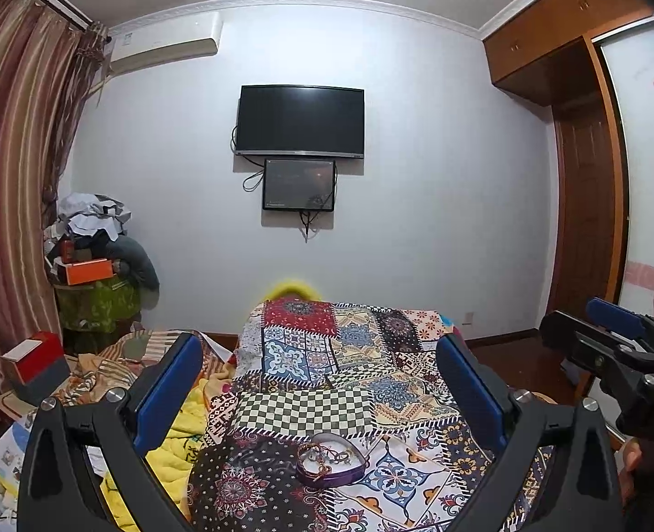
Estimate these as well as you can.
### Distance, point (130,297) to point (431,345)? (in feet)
5.4

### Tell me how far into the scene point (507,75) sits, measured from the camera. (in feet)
4.5

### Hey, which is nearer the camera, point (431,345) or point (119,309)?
point (431,345)

